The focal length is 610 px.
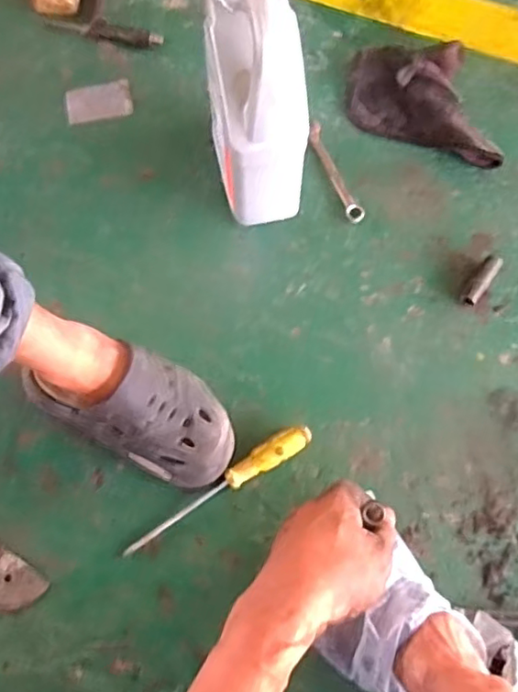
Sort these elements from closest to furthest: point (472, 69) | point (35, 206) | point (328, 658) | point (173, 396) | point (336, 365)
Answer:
point (328, 658) < point (173, 396) < point (336, 365) < point (35, 206) < point (472, 69)

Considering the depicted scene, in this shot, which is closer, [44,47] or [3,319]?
[3,319]

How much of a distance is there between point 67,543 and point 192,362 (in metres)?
0.271

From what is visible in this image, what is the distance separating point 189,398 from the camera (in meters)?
0.735

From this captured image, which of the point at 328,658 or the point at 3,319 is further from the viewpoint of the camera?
the point at 328,658

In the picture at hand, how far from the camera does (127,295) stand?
852 millimetres

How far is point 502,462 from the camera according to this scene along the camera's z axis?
29.59 inches

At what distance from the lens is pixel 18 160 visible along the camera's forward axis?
36.71 inches

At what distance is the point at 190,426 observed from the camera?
28.10 inches

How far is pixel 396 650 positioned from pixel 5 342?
18.05 inches

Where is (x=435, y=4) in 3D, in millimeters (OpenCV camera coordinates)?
(297, -572, 1058)

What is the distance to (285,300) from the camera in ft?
2.778

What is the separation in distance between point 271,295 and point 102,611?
45.4 cm

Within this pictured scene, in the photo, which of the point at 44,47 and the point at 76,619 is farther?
the point at 44,47

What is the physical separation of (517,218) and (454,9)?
41.7 centimetres

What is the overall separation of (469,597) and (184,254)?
22.61 inches

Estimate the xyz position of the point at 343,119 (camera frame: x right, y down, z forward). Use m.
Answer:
(0.128, -0.345, 0.953)

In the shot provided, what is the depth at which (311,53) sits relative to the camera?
0.998 m

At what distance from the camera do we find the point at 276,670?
1.063ft

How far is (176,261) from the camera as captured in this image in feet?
2.885

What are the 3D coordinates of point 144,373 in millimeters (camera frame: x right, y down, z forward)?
(-134, 32, 714)

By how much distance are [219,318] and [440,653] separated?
48.0 centimetres

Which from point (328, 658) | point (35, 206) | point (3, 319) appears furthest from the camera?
point (35, 206)
